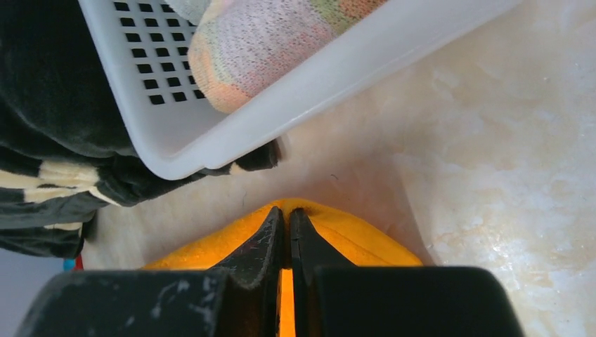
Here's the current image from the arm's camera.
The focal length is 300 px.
further back: the surface at 5,200 or the surface at 402,86: surface at 5,200
the surface at 5,200 / the surface at 283,111 distance (cm): 34.8
the surface at 283,111 compared to the surface at 472,137, nearer: surface at 283,111
the surface at 571,288 to the surface at 393,45 depth separation (cm): 7.1
